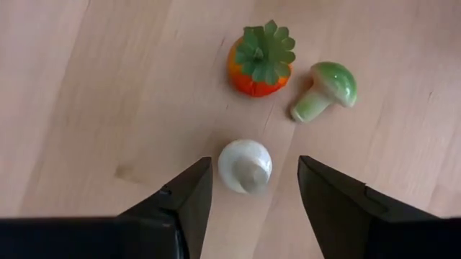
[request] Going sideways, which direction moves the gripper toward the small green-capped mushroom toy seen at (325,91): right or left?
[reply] Right
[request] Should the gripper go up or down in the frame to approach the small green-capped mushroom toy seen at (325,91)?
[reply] Up
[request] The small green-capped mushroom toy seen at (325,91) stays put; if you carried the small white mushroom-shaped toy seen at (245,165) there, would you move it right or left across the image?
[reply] Right
